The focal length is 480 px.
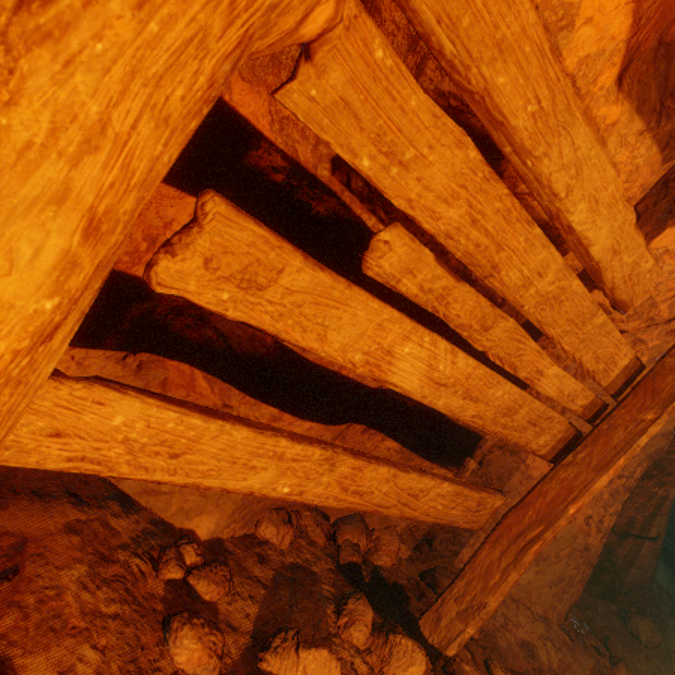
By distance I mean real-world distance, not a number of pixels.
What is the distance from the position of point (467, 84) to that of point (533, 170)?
370mm

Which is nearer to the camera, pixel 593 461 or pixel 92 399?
pixel 92 399

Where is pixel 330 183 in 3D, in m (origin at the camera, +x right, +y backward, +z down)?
(-0.02, -1.75, -0.57)

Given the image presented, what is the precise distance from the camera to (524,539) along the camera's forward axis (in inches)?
97.1

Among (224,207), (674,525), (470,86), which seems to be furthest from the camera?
(674,525)

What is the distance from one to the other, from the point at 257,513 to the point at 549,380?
5.80 ft

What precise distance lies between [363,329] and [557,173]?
2.50ft

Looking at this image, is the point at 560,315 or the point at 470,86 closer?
the point at 470,86

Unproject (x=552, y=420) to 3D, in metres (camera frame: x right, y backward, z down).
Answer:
(1.08, -2.34, 0.41)

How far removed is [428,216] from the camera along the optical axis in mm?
1302

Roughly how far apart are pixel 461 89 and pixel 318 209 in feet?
2.55

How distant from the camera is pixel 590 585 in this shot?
4900 millimetres

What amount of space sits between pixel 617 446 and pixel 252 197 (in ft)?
6.84

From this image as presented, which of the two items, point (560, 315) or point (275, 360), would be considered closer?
point (560, 315)

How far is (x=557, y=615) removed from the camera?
388 cm

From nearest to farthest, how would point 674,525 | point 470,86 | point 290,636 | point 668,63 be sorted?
point 470,86
point 668,63
point 290,636
point 674,525

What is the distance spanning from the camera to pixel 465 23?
1.02 m

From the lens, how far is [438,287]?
1.48m

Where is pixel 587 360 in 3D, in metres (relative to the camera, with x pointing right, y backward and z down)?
(1.17, -2.16, 0.11)

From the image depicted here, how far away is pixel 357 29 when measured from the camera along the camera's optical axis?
96 cm

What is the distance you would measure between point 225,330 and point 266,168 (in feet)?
2.52

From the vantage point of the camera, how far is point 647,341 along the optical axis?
3.24 meters

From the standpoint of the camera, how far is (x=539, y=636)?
368 centimetres
